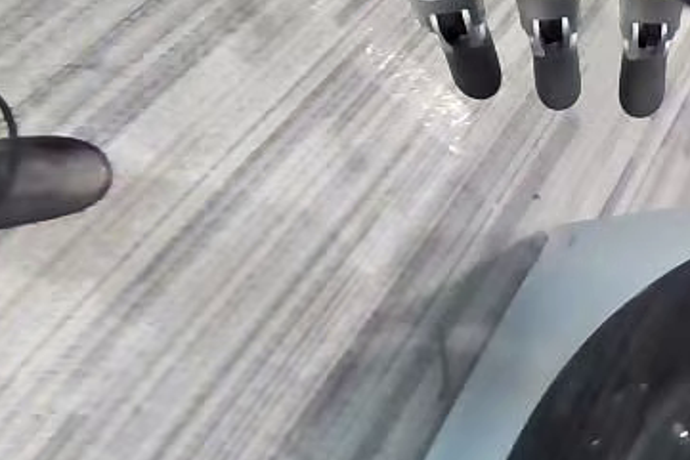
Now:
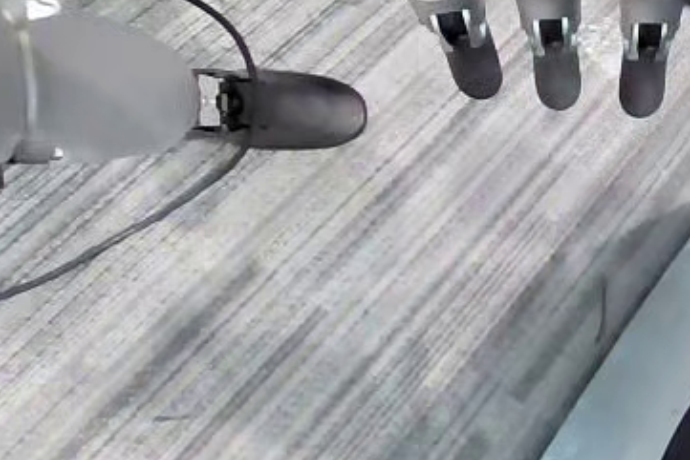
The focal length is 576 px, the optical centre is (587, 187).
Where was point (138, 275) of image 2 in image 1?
out of view
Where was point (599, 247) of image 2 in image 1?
[430, 295]
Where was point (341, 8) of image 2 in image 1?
[75, 74]
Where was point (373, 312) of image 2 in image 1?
[148, 410]
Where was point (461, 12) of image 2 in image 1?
on the gripper
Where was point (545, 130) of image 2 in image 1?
[349, 179]
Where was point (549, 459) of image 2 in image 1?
out of view
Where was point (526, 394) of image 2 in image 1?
out of view
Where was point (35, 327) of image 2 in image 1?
out of view
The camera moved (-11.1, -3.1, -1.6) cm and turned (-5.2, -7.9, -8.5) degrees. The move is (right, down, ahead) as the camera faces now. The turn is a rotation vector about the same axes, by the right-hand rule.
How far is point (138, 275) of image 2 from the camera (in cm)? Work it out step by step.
In image 1: out of view, so can't triangulate
Depth ≈ 48.2 cm
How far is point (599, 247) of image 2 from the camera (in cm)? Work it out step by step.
In image 1: (430, 295)
Lens distortion: small
Corrected for the turn = (430, 295) rotated by (5.2, 7.9, 8.5) degrees = (504, 222)
Shift in x = 504 - 599 = -95 px
Pixels from centre = 504 - 587 = -83 px
Depth = (focal length × move right - pixels from centre × move ahead) / shift = (576 × (-11.1) - (-83) × (-1.6)) / (-95) = (-6393.6 - 132.8) / (-95) = -6526.4 / (-95) = 68.7 cm
